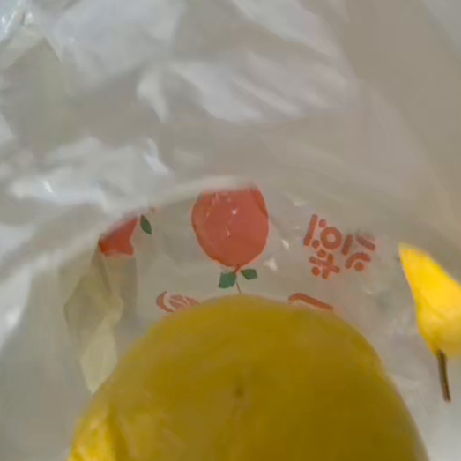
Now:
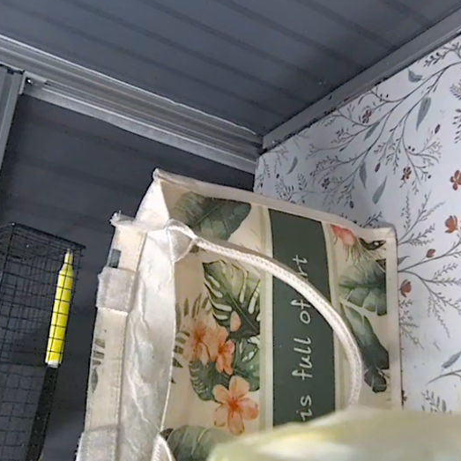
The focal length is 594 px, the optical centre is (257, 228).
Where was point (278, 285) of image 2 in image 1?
out of view
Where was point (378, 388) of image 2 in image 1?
hidden
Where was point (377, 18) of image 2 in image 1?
out of view
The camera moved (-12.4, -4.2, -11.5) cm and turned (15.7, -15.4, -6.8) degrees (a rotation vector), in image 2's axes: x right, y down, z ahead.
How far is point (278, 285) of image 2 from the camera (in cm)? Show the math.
Same point in image 1: out of view, so can't triangulate
Depth ≈ 51.5 cm
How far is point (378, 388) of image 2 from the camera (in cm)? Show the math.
Same point in image 1: hidden, so can't triangulate
Depth ≈ 54.1 cm
